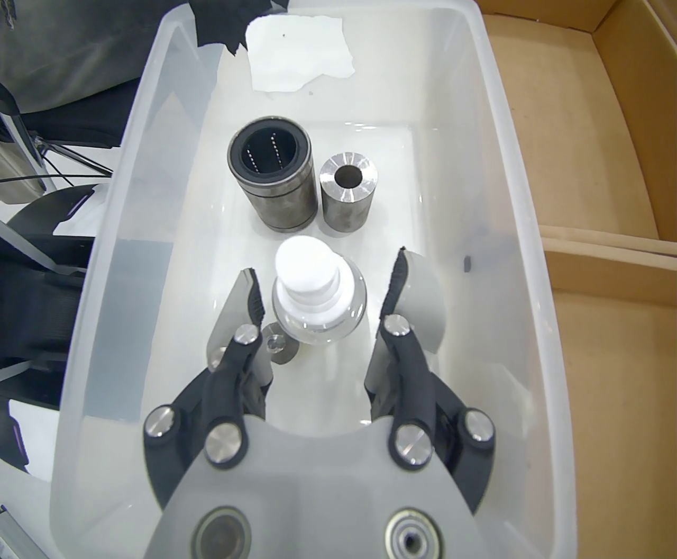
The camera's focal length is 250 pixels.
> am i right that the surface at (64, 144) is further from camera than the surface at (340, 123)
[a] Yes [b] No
[a] Yes
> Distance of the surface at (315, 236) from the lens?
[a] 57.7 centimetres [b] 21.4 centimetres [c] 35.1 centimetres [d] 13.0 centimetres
[b] 21.4 centimetres
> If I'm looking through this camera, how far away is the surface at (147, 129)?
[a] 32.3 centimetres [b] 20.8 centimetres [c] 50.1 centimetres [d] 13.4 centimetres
[d] 13.4 centimetres
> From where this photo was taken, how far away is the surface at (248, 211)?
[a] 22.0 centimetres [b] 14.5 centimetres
[a] 22.0 centimetres
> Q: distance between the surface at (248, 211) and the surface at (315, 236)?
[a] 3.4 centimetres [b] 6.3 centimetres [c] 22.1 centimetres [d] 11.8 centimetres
[b] 6.3 centimetres
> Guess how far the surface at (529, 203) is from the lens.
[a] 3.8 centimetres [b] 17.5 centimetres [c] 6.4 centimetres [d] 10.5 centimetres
[d] 10.5 centimetres
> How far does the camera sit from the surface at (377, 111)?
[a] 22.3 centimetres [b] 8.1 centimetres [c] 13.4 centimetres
[a] 22.3 centimetres
